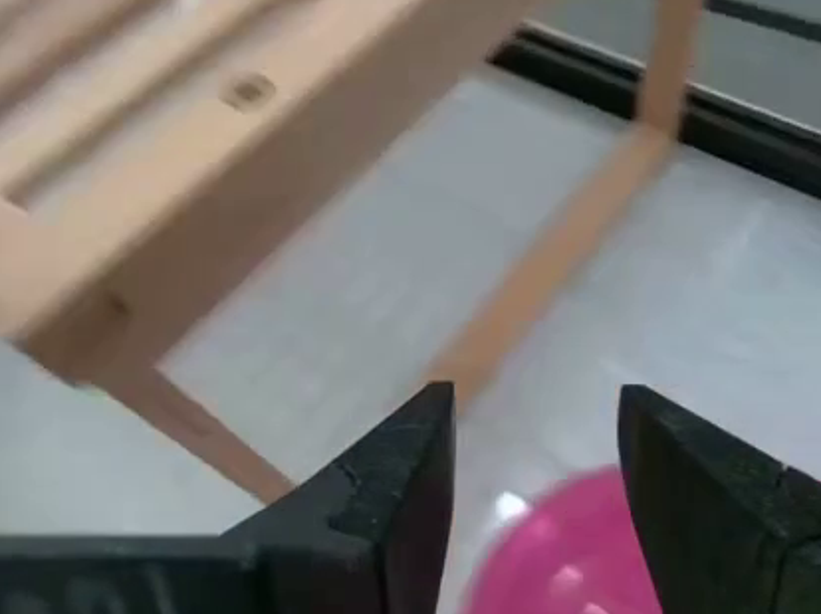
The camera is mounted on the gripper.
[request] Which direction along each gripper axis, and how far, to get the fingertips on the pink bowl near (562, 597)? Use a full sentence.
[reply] It's 1.8 cm right, 12.1 cm down and 7.8 cm forward in the gripper's frame.
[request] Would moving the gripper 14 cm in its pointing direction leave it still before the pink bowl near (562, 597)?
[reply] No.
